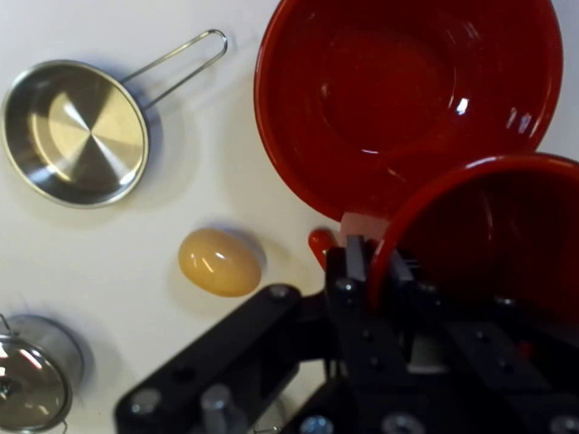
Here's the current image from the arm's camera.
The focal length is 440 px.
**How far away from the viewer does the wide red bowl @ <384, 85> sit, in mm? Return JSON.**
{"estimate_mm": 290}

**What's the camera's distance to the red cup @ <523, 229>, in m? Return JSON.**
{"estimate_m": 0.191}

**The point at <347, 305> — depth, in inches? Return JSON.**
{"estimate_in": 4.6}

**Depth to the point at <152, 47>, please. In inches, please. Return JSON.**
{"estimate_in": 11.8}

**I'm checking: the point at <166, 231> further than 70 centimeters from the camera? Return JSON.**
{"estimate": false}

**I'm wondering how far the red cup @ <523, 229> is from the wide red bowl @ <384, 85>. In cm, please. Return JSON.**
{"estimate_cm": 14.0}

